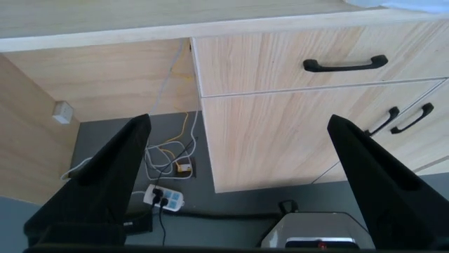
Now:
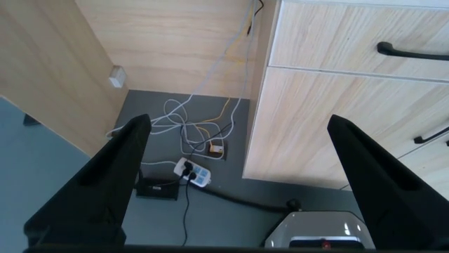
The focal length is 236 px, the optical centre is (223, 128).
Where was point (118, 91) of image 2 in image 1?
[66, 128]
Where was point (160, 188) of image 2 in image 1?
[131, 223]
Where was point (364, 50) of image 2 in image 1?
[292, 70]
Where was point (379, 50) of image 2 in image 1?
[306, 68]
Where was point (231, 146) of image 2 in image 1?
[198, 162]
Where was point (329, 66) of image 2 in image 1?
[263, 87]
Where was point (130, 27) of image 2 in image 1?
[64, 60]
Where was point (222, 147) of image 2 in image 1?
[189, 164]
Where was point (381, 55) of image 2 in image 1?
[309, 73]
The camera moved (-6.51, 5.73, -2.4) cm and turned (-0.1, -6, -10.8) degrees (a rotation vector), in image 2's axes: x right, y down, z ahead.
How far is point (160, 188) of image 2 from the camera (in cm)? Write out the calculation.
Match in image 1: (131, 223)
Lens distortion: small
Without the rotation = (131, 223) rotated by (0.1, 6, 10.8) degrees = (143, 203)
Parallax in x = 143 - 160 = -17 px
Pixels from centre = 143 - 223 = -80 px
Depth = (focal length * move right - pixels from centre * move ahead) / parallax = (236 * (-6.51) - (-80) * (-2.4)) / (-17) = (-1536.36 - 192) / (-17) = -1728.36 / (-17) = 101.7 cm
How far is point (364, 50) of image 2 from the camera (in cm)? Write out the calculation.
Match in image 1: (292, 70)
Lens distortion: small
Without the rotation = (292, 70) rotated by (0.1, 6, 10.8) degrees = (330, 84)
Parallax in x = 330 - 364 = -34 px
Pixels from centre = 330 - 223 = 107 px
Depth = (focal length * move right - pixels from centre * move ahead) / parallax = (236 * (-6.51) - 107 * (-2.4)) / (-34) = (-1536.36 - (-256.8)) / (-34) = -1279.56 / (-34) = 37.6 cm
